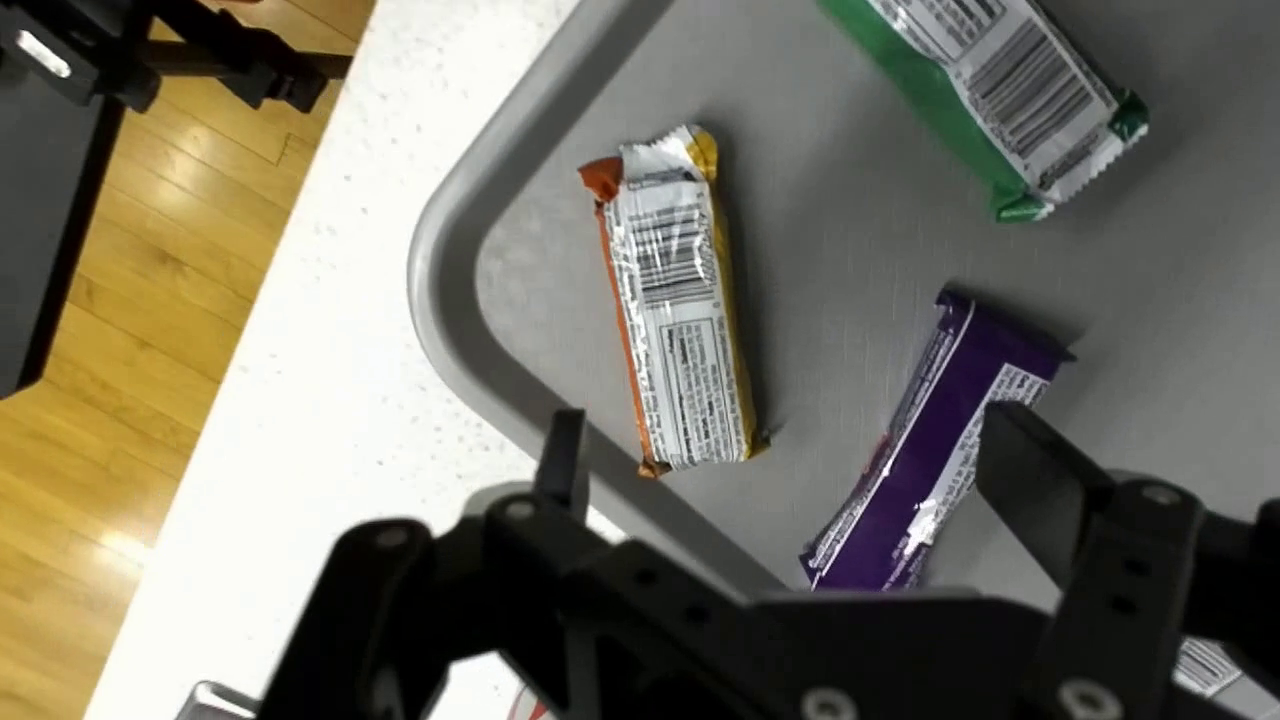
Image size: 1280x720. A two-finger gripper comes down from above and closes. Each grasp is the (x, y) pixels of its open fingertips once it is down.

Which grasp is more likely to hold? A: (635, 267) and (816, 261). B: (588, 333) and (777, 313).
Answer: B

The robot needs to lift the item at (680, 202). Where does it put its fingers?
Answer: [[594, 323], [767, 290]]

